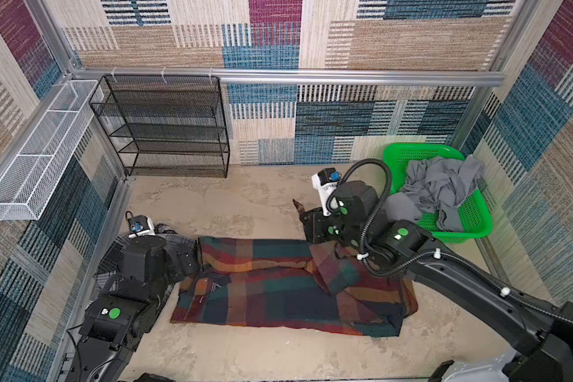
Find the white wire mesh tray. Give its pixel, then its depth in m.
(25, 190), 0.717 m
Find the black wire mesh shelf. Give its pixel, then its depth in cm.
(160, 125), 113.0 cm
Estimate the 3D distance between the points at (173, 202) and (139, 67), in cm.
43.1
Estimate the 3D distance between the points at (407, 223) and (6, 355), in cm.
85.9
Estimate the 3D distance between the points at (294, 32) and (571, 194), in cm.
75.8
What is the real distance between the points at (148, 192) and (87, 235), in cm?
23.5
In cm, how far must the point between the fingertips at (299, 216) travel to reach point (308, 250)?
7.9
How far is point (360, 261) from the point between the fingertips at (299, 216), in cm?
23.5
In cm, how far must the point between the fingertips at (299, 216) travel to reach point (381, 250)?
25.8
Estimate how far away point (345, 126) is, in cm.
115.3
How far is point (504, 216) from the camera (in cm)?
97.6
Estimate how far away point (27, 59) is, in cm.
80.3
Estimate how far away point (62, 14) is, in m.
0.85
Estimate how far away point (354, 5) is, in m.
0.84
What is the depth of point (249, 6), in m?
0.84
